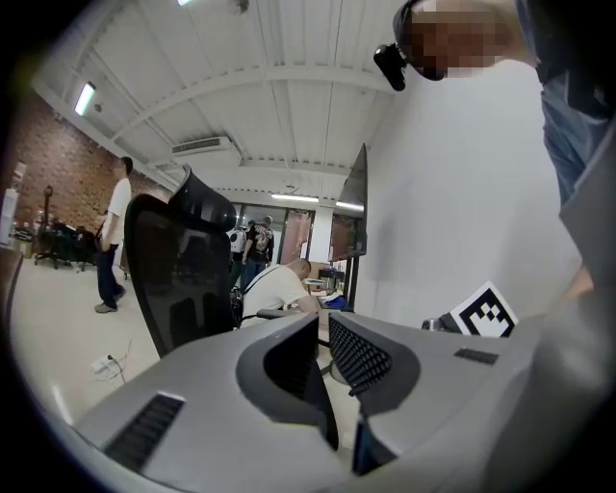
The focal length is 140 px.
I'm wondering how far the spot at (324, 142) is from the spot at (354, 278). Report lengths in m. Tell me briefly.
approx 2.20 metres

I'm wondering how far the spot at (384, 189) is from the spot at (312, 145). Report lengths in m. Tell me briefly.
approx 1.61 metres

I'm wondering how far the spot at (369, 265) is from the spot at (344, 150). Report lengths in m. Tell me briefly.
approx 1.98 metres

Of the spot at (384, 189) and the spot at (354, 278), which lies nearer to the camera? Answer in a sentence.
The spot at (354, 278) is closer to the camera.

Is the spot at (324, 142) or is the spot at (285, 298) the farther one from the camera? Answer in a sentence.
The spot at (324, 142) is further.

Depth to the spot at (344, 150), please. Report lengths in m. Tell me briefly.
Depth: 2.26 metres.

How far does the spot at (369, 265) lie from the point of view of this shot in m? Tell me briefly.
Somewhere near 1.55 metres.

